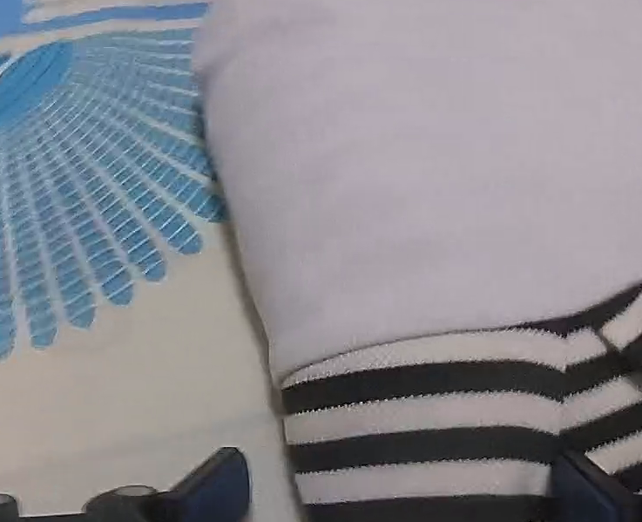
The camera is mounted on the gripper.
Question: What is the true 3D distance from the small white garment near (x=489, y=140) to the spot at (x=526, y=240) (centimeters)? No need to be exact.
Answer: 3 cm

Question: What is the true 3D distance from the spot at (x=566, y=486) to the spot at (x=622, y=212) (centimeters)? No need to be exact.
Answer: 8 cm

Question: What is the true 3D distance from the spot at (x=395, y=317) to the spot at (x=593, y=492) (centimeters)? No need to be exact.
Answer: 6 cm

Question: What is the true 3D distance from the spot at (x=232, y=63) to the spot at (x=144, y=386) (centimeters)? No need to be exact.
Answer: 10 cm

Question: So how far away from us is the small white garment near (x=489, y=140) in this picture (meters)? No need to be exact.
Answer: 0.17 m

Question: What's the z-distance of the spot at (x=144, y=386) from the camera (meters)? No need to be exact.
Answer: 0.20 m

